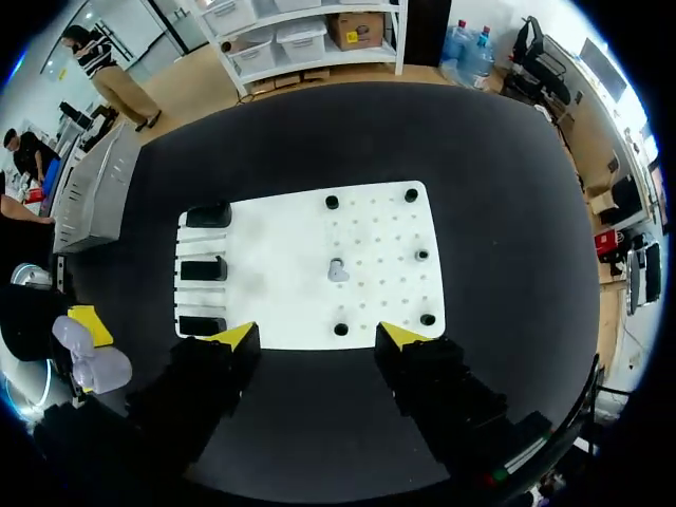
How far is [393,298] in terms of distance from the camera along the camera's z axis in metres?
0.195

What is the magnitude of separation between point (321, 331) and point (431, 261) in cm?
12.3

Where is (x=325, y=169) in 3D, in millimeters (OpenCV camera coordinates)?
(1, -85, 236)

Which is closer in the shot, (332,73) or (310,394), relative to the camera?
(310,394)

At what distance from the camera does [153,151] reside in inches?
12.03

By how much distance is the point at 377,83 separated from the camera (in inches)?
10.17

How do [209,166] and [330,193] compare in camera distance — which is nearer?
[330,193]

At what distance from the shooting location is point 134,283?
0.814ft

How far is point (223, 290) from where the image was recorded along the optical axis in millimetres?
218

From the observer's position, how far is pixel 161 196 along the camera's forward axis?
272 millimetres

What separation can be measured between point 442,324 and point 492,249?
0.100m

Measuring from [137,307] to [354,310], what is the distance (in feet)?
1.027

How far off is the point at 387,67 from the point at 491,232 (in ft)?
5.494

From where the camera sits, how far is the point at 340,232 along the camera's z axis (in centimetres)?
21.4

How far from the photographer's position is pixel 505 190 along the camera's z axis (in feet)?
0.661

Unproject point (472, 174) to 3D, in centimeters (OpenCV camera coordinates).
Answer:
(17.3, -8.4, 21.1)

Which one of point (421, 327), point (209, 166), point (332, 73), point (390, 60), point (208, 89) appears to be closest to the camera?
point (421, 327)

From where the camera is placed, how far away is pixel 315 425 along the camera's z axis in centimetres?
17.9

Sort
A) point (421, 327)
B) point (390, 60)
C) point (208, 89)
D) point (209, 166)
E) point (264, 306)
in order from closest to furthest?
point (421, 327)
point (264, 306)
point (209, 166)
point (390, 60)
point (208, 89)

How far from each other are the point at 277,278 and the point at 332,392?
128 mm

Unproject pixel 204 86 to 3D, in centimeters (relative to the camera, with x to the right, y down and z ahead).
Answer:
(-112.9, -150.4, 145.7)

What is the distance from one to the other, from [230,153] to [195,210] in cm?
10.0

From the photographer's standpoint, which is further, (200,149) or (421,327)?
(200,149)
